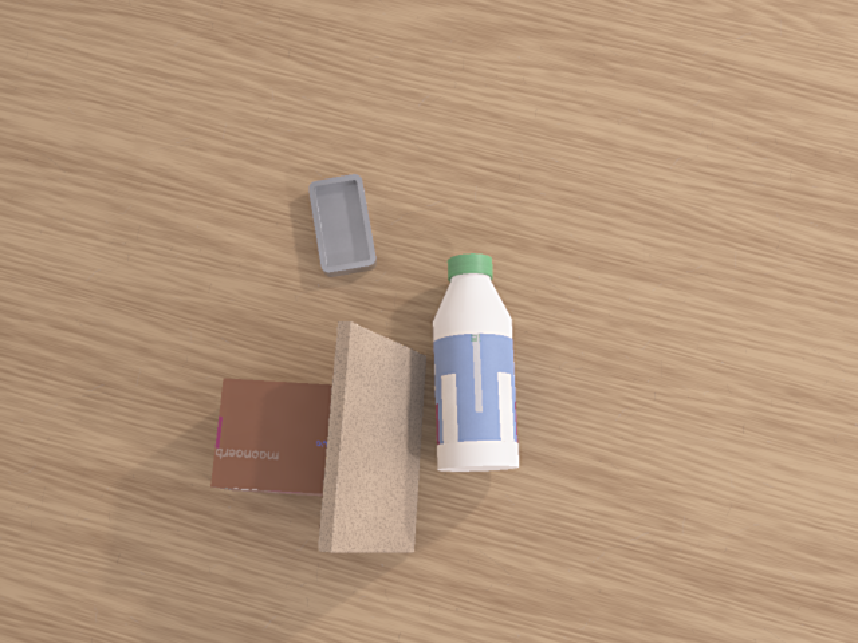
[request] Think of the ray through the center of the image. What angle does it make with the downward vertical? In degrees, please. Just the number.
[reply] 13
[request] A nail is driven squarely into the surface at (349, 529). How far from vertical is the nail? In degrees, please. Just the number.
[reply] 64
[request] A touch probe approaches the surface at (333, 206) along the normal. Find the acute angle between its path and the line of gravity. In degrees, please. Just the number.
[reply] 0
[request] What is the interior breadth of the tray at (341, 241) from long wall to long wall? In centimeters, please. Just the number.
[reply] 3
